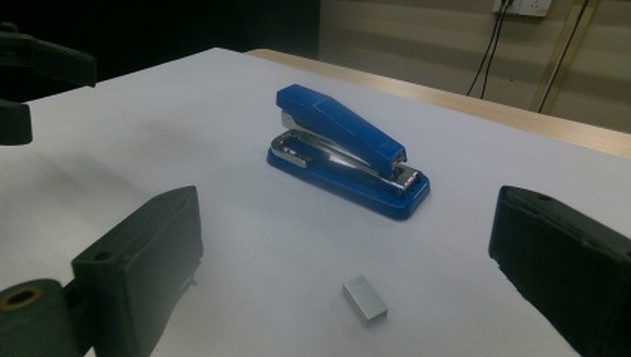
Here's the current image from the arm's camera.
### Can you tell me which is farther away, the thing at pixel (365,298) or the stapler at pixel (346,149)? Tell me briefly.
That would be the stapler.

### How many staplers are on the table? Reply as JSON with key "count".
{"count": 1}

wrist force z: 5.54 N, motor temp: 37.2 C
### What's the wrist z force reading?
The wrist z force reads 5.54 N.

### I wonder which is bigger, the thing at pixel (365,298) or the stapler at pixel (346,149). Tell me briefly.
The stapler.

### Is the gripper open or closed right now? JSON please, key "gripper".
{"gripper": "open"}

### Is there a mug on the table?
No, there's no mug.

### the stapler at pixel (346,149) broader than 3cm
yes

